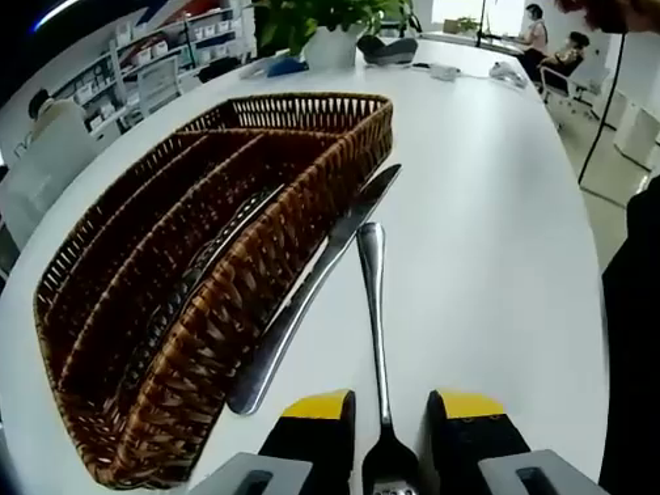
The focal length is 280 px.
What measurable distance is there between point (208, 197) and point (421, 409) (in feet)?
0.636

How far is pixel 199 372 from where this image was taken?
0.108m

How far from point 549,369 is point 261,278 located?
163mm

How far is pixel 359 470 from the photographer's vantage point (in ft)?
0.299

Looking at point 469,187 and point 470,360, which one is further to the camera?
point 469,187

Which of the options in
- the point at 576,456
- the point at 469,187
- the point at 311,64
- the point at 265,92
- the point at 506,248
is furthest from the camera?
the point at 311,64

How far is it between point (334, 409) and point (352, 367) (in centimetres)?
4.0

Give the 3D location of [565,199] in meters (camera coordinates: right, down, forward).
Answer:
(0.218, -0.053, 0.189)

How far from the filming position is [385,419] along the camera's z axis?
10.5 centimetres

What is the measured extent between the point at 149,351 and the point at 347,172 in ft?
0.603

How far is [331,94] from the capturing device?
0.880ft

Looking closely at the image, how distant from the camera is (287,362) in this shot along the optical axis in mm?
133

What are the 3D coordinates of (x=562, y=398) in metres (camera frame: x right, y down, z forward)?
(0.117, 0.077, 0.088)

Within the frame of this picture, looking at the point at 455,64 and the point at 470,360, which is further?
the point at 455,64

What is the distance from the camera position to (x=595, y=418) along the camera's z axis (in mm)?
72

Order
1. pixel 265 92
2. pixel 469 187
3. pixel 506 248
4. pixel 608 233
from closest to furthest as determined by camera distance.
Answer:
1. pixel 506 248
2. pixel 469 187
3. pixel 265 92
4. pixel 608 233

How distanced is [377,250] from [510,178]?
0.521 feet

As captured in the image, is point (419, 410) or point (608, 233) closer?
point (419, 410)

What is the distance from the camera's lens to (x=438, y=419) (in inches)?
3.22

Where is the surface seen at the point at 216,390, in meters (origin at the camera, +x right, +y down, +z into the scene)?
(-0.061, 0.070, 0.119)

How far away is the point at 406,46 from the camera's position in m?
0.533

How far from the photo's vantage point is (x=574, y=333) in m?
0.110

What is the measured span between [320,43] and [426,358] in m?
0.738
